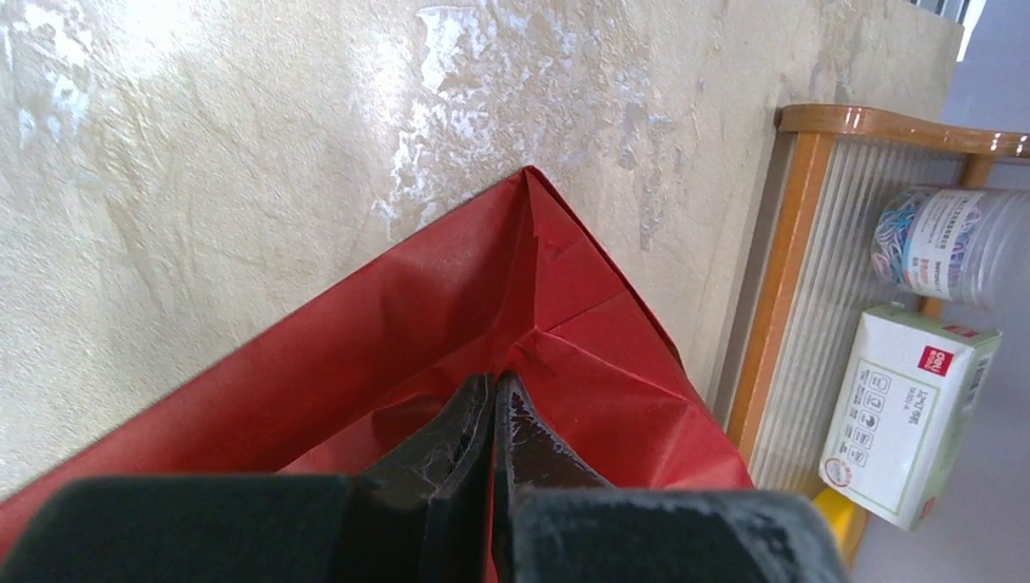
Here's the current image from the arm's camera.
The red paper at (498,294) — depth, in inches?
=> approximately 7.3 in
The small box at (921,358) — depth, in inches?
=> approximately 10.6 in
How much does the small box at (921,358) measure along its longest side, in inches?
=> approximately 4.5 in
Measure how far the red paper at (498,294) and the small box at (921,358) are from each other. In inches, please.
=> approximately 9.2 in
